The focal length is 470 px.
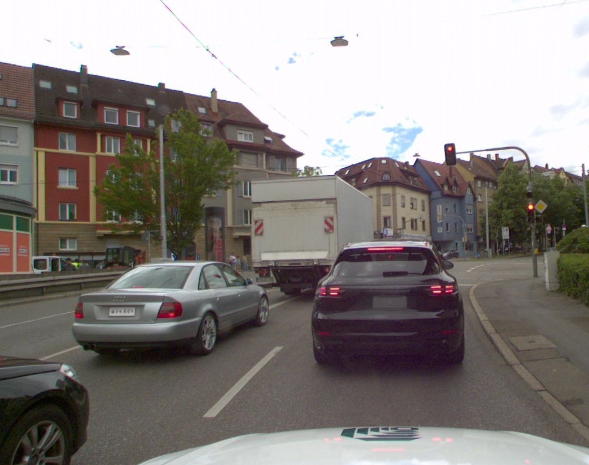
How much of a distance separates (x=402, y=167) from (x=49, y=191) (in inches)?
1892

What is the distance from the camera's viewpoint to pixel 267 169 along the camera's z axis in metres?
57.5

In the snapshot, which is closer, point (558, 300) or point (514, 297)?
point (558, 300)

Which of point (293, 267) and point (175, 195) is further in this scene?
point (175, 195)

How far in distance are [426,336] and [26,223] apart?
64.3ft

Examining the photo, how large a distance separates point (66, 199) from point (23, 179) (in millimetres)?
3586

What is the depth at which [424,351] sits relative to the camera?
5.53 m

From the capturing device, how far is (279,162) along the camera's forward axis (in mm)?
59373

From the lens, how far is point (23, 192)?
4710 centimetres

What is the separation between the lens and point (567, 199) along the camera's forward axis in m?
63.2

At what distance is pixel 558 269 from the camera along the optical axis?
11240mm

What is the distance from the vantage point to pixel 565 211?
6234 centimetres

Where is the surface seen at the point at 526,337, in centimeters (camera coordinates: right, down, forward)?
(353, 157, 666)

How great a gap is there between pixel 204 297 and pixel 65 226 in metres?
45.4

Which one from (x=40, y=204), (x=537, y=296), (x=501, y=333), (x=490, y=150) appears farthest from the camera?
(x=40, y=204)

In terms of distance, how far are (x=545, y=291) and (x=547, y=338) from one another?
594 cm

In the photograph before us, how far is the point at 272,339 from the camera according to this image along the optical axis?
8.09 metres

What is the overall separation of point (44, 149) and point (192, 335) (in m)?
47.1

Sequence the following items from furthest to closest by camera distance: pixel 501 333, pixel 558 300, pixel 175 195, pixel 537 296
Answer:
1. pixel 175 195
2. pixel 537 296
3. pixel 558 300
4. pixel 501 333

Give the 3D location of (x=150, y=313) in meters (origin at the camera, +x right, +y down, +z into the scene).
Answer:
(-1.81, 1.06, 6.63)

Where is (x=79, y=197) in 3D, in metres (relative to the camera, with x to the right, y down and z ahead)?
(-19.56, -3.21, 49.11)

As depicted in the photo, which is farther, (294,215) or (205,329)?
(294,215)

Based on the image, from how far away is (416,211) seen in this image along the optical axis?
72.6 metres
